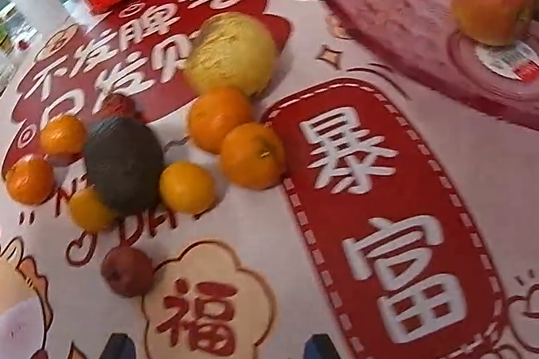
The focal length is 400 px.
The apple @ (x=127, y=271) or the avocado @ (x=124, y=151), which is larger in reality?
the avocado
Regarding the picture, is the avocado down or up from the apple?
up
